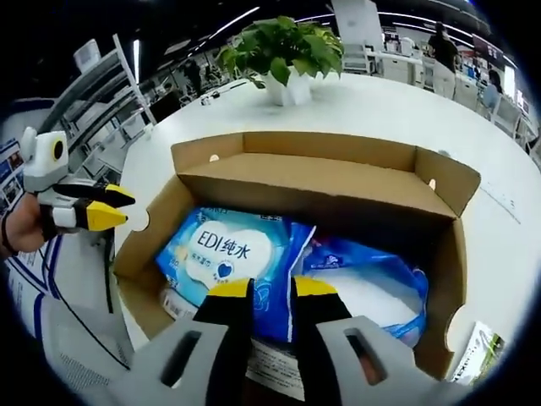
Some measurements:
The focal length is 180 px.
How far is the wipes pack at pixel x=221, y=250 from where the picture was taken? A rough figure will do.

About 0.17 m from the camera.

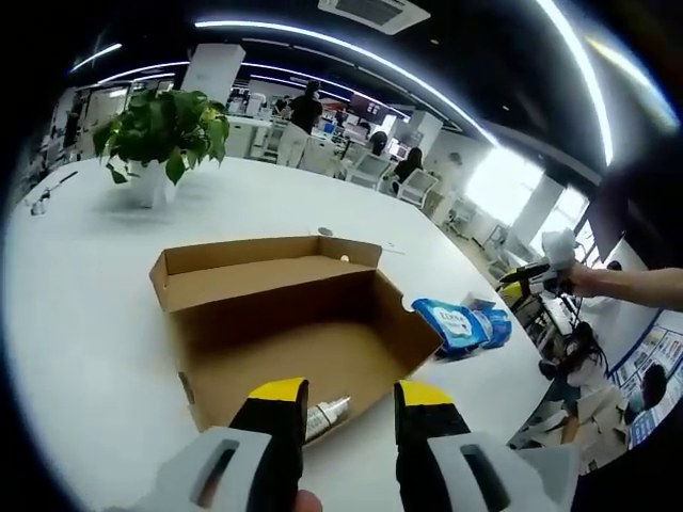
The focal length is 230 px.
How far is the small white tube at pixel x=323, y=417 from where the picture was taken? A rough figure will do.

About 0.20 m from the camera.

